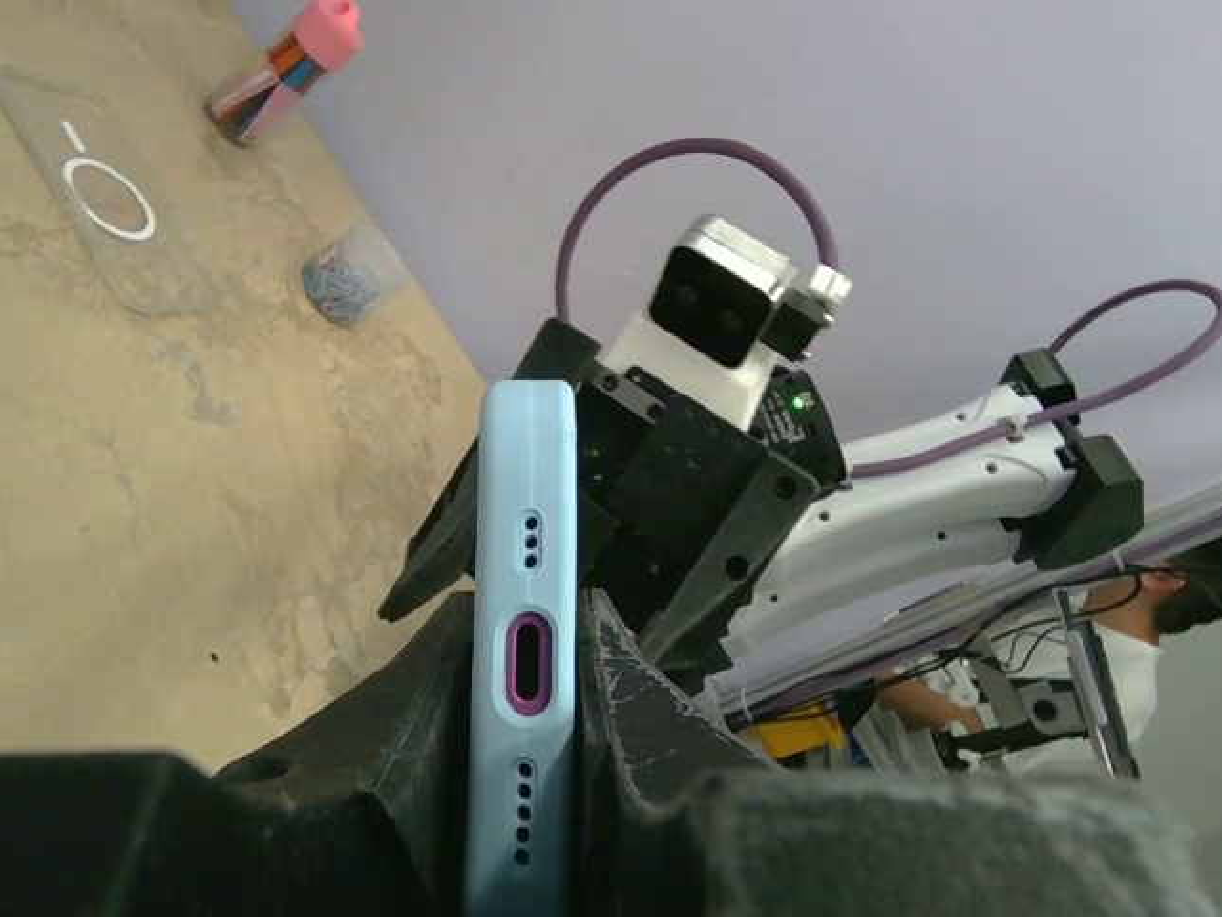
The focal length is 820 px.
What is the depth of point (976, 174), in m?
0.679
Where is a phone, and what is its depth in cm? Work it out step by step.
Pixel: (520, 725)
Edges: (474, 647), (574, 650)
Size in pixels = √((574 − 474)² + (650 − 647)²) = 100 px
Physical size ≈ 1.1 cm
Distance from the camera = focal length × physical size ÷ size in pixels = 820 × 1.1 ÷ 100 = 9.0 cm
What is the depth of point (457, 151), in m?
0.758
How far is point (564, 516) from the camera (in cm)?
9.6
